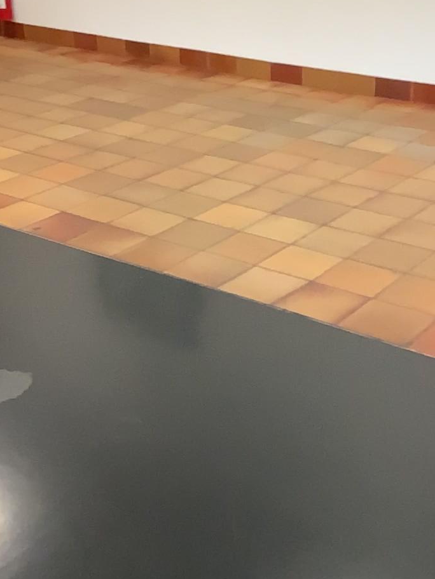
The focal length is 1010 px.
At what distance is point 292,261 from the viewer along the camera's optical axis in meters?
3.74

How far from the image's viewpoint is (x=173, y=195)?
4.42 meters

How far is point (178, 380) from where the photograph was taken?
9.76ft

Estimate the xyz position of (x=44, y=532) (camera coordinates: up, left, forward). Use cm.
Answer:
(-56, 40, 233)

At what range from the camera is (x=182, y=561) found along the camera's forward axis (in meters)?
2.24

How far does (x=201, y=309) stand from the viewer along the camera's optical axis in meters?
3.40

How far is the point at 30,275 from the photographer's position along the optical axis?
12.0ft

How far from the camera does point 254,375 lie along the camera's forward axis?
3.00 meters

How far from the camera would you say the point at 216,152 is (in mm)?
4963

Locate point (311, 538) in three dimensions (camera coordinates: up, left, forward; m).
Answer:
(-0.56, -0.21, 2.32)

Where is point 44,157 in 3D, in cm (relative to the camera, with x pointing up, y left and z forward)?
(65, 84, 491)

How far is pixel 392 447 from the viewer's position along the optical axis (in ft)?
8.69
